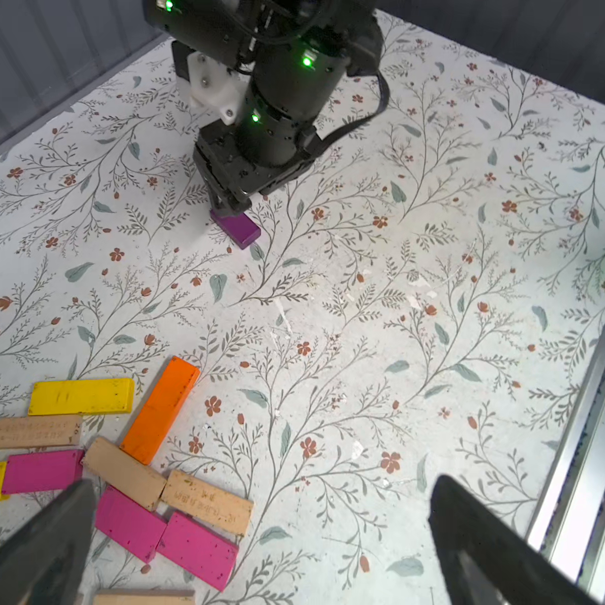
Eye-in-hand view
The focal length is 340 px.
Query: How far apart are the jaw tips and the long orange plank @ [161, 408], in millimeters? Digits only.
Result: 236
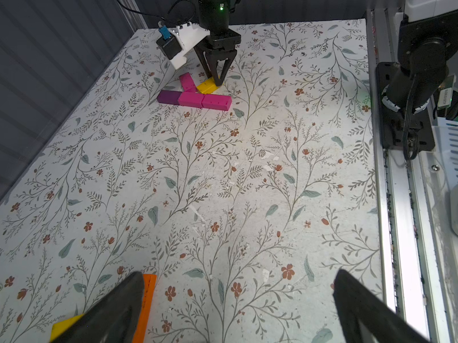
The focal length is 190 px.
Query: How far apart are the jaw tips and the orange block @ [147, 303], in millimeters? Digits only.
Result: 245
